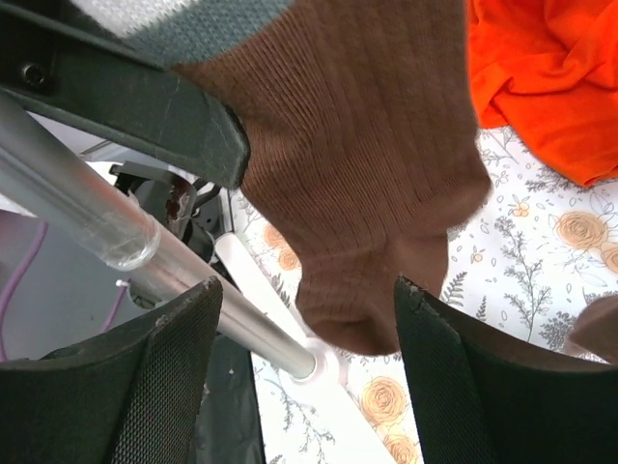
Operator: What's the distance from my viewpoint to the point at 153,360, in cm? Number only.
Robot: 8.7
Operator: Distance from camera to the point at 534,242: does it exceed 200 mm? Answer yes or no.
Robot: Yes.
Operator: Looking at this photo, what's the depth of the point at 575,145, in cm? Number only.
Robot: 37.5
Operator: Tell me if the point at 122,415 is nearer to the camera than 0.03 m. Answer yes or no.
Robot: No.
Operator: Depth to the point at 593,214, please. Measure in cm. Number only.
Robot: 34.8
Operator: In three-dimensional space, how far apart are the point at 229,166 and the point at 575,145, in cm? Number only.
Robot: 40.6
